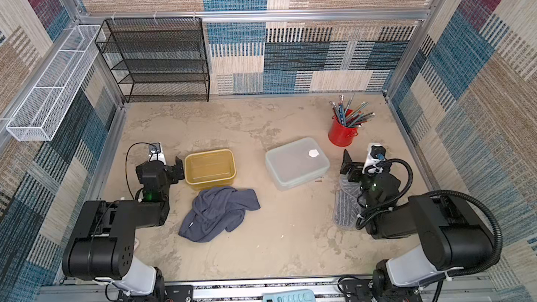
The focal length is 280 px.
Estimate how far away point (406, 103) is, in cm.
115.6
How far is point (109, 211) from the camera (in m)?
0.526
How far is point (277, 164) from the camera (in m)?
0.947
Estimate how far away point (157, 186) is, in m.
0.727
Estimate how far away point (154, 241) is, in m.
0.855
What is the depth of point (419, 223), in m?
0.513
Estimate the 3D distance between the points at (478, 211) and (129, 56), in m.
1.275
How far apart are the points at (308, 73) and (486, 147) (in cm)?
64.3
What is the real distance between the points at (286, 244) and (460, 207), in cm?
47.6
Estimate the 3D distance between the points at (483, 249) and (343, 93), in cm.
88.5
